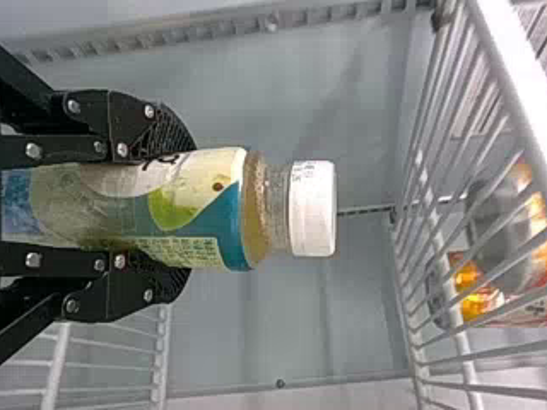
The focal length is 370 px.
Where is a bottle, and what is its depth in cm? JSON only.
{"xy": [209, 209], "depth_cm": 14.2}
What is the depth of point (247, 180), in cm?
14.6
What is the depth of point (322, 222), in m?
0.15
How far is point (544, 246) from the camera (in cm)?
15.7
